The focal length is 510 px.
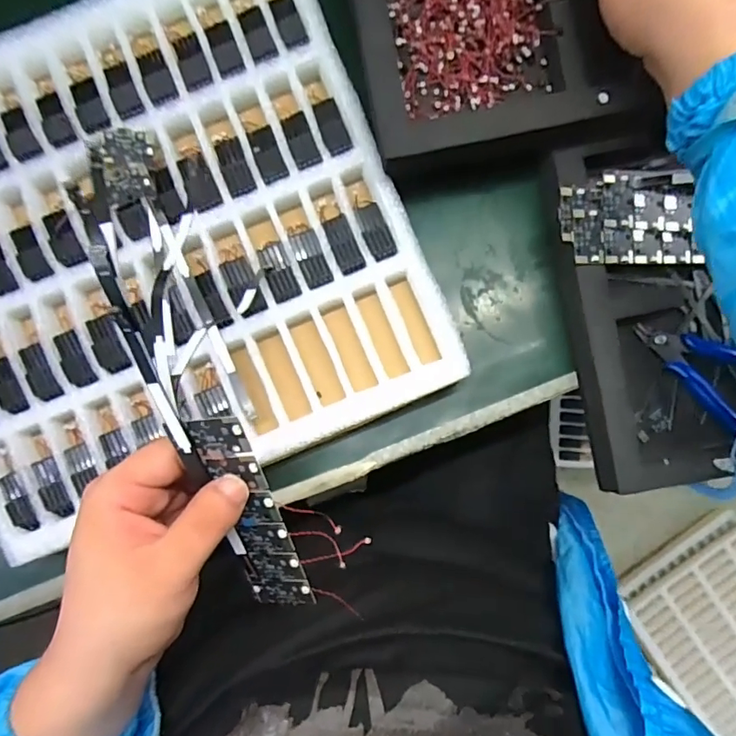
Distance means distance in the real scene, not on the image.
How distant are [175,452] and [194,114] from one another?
25.7 centimetres

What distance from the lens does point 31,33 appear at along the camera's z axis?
39.3 centimetres

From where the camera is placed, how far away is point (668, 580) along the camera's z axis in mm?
1003

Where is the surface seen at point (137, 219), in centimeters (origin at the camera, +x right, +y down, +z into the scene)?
(-16.0, -10.0, 37.3)

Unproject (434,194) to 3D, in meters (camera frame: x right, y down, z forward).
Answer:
(0.049, -0.121, 0.389)

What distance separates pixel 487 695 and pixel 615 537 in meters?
0.99

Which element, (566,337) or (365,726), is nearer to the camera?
(365,726)

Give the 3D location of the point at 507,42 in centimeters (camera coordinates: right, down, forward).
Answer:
(9.1, -20.8, 36.5)

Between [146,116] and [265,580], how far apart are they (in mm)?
325

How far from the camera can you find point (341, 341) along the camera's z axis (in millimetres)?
389

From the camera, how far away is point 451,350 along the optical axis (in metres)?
0.35

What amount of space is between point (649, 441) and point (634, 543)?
880 mm

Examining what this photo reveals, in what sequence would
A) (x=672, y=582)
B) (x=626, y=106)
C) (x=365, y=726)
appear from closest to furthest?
(x=365, y=726) → (x=626, y=106) → (x=672, y=582)

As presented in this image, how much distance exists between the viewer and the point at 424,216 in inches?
15.24

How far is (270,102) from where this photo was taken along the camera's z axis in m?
0.39

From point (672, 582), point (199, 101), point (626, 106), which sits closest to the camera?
point (626, 106)

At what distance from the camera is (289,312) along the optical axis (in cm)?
36.3

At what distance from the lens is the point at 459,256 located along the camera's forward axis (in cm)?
39.4

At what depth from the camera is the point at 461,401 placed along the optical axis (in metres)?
0.38

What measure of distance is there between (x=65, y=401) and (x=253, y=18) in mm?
297

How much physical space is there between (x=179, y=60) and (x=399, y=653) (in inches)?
16.75

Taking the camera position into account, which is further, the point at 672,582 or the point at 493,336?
the point at 672,582
